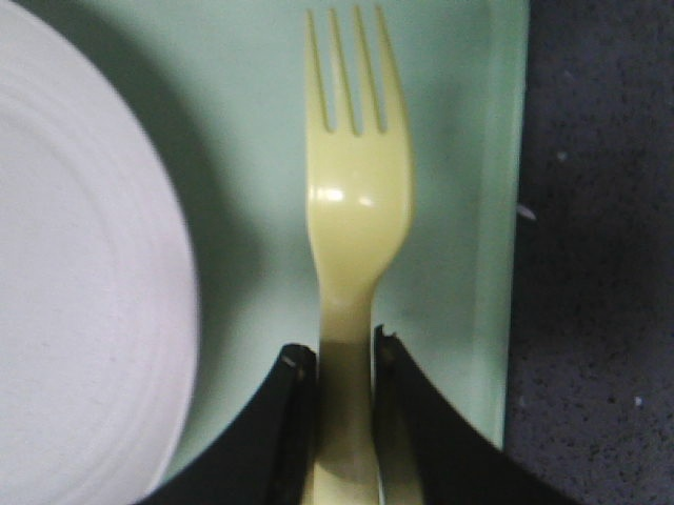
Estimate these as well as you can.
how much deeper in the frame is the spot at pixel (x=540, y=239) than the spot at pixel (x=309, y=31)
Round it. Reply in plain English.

The spot at pixel (x=540, y=239) sits 6 cm further back.

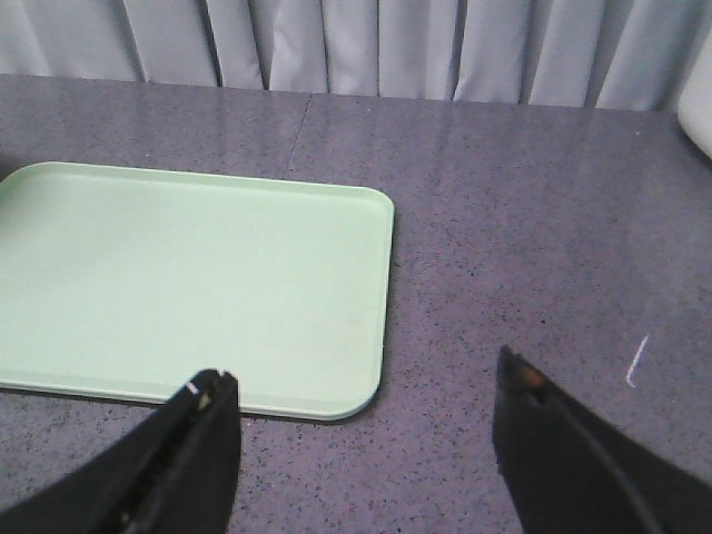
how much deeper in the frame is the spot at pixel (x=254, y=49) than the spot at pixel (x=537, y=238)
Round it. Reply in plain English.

The spot at pixel (x=254, y=49) sits 22 cm further back.

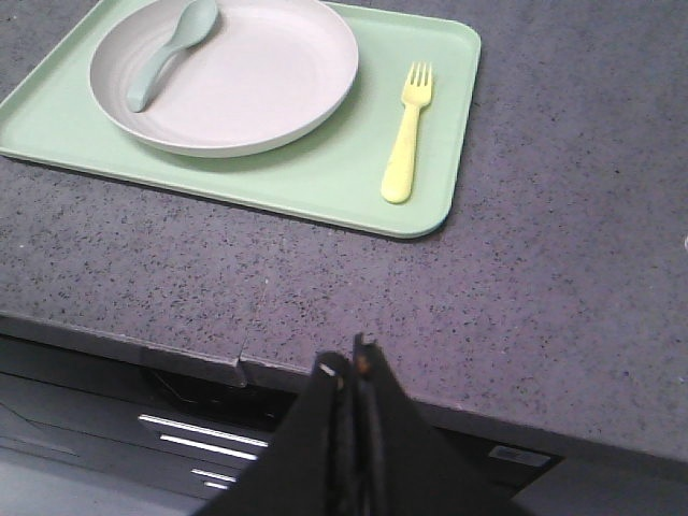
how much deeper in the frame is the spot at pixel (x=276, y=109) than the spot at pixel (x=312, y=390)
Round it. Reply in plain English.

The spot at pixel (x=276, y=109) sits 36 cm further back.

